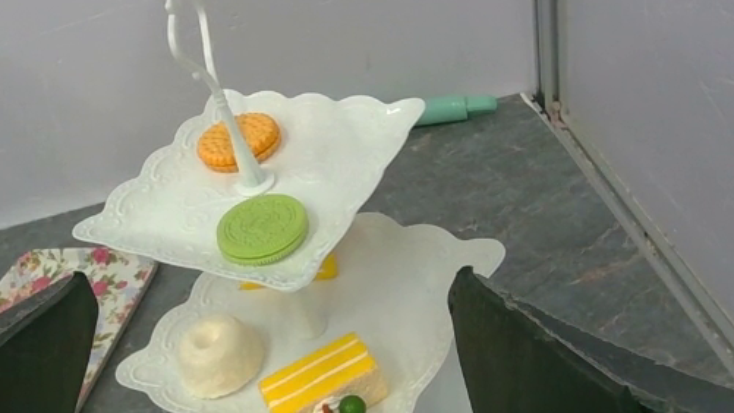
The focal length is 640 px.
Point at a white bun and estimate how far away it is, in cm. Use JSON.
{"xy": [220, 353], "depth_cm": 38.6}
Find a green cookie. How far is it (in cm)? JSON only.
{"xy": [261, 229], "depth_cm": 30.1}
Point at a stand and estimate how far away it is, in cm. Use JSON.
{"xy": [364, 134], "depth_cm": 34.2}
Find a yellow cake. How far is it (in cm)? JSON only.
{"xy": [320, 387], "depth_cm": 34.5}
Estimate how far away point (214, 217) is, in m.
0.327
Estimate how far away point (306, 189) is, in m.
0.327
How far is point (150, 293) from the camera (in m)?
0.697
